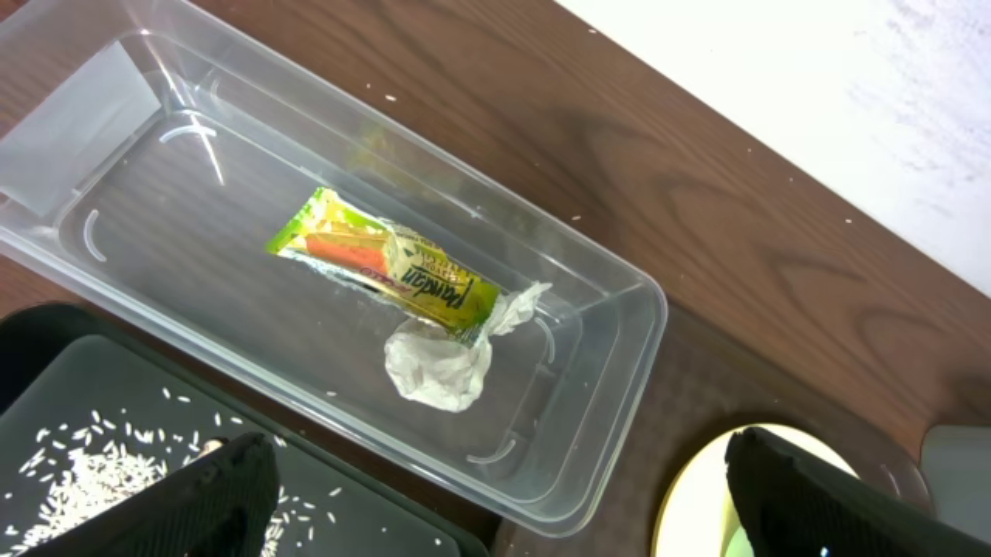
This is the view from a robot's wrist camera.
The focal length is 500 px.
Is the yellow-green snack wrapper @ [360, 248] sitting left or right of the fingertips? left
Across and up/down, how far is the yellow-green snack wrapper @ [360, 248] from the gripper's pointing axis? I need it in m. left: 0.083 m, down: 0.043 m
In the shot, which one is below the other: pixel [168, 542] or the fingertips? pixel [168, 542]
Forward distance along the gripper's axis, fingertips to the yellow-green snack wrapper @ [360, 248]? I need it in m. about 0.207 m
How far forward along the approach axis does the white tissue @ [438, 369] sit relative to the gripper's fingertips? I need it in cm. about 16.3 cm
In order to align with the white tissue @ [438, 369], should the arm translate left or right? left
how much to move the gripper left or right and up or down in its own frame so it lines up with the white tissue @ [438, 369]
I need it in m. left: 0.033 m, down: 0.099 m
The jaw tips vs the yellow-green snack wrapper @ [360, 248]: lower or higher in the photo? lower
